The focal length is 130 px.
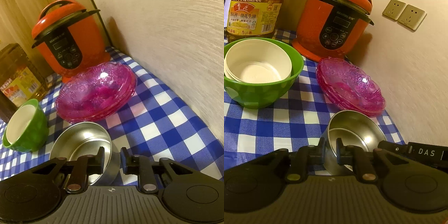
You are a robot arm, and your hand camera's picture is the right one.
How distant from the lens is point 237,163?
0.392ft

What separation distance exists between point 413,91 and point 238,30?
50.4 cm

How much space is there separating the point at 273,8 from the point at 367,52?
14.26 inches

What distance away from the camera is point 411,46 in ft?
0.964

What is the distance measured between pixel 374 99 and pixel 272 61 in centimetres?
24.7

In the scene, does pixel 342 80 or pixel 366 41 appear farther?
pixel 366 41

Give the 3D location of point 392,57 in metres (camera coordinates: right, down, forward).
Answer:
(0.183, -0.171, 0.357)

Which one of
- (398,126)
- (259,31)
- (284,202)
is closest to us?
(284,202)

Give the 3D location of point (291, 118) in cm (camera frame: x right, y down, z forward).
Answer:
(-7.5, 1.1, 20.8)

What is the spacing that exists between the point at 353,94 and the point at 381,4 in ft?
1.346

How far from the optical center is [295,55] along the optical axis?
0.666ft

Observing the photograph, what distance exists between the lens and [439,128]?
240 mm

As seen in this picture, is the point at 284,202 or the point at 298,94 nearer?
the point at 284,202

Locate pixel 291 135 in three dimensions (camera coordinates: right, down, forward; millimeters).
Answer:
(-69, 37, 188)

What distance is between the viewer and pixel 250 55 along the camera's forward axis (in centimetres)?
18.3

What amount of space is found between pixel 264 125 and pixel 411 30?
45.1 centimetres

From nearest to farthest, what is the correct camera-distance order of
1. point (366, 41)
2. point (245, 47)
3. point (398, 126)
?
point (245, 47)
point (398, 126)
point (366, 41)

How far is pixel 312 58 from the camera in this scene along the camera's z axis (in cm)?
35.7

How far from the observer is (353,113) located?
215 millimetres

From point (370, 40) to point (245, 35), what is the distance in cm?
42.9

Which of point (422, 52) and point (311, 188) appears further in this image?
point (422, 52)

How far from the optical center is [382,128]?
0.309m

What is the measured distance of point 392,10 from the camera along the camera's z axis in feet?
1.046
